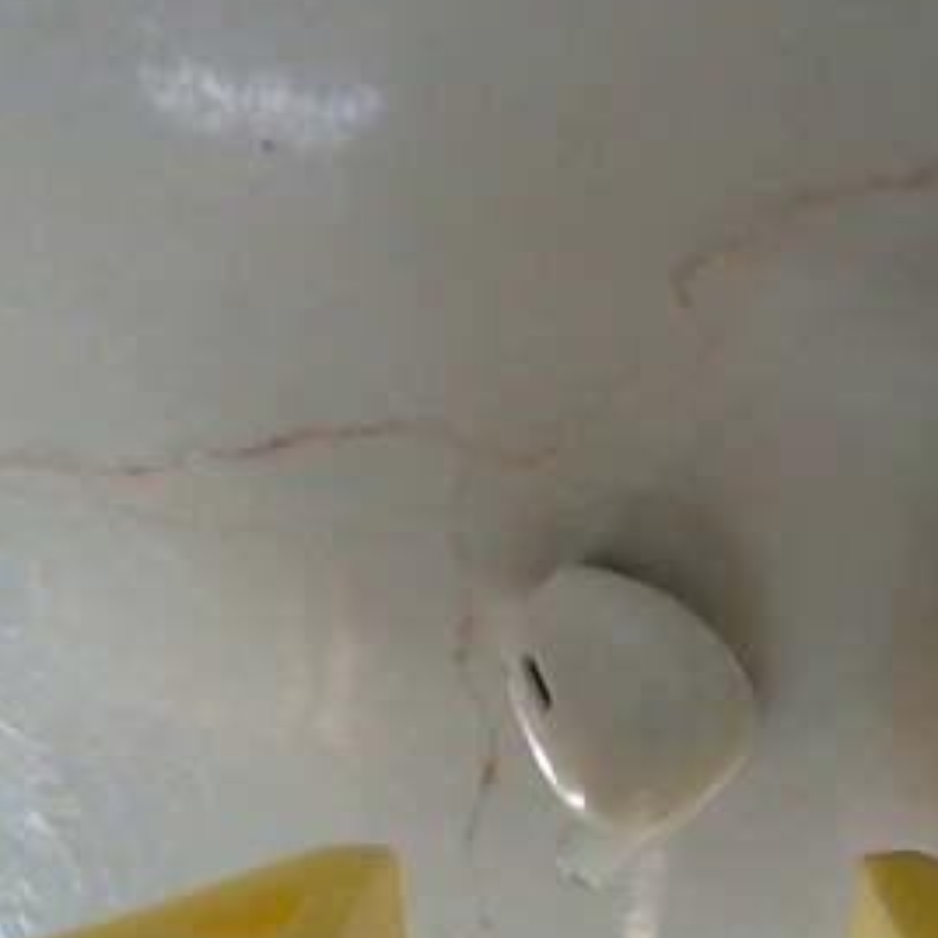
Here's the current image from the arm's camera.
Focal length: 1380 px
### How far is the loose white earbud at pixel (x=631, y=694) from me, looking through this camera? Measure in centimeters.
8.6 cm.

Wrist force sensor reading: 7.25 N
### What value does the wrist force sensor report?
7.25 N

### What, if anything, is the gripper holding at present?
The gripper does not appear to be holding anything.

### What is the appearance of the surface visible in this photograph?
The surface is smooth, glossy and pale grey, with thin reddish-brown vein-like lines resembling marble.

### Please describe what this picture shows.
The picture shows a white earbud lying on a shiny, pale, veined surface, with two yellow gripper fingers partly visible at the bottom edge.

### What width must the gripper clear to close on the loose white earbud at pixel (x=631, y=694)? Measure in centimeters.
1.4 cm.

